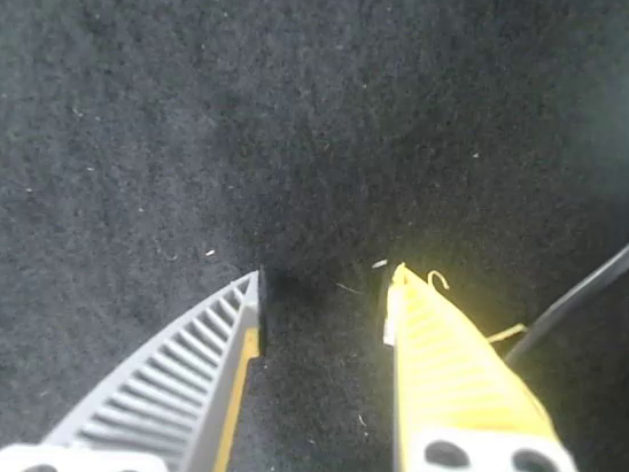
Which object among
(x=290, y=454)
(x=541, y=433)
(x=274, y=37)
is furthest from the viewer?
(x=290, y=454)

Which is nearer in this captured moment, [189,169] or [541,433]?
[541,433]

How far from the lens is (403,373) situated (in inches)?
3.73

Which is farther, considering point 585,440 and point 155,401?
point 585,440

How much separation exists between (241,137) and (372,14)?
0.132 ft

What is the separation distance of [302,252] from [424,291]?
3.1 cm

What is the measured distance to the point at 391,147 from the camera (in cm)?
12.0

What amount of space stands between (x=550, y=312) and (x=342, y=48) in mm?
80

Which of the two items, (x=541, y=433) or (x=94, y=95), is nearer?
(x=541, y=433)

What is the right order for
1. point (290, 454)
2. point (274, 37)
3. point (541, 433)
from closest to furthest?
point (541, 433)
point (274, 37)
point (290, 454)

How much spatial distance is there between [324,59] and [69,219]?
0.234 ft

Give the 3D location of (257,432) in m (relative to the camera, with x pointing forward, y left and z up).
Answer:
(0.136, 0.014, -0.050)

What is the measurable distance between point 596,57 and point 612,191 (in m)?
0.031

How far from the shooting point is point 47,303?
13.0 cm

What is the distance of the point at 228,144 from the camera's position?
0.397 feet

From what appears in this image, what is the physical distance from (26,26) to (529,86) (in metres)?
0.114

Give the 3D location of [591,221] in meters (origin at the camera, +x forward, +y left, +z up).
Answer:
(0.124, -0.065, 0.004)

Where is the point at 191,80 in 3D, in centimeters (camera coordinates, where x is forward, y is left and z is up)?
(11.8, 2.8, 3.5)

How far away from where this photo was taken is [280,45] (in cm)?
11.6

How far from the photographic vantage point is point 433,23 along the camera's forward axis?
11.5 cm

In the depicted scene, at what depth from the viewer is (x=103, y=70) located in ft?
0.387

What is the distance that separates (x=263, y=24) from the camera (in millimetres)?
115

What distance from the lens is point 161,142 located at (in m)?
0.121
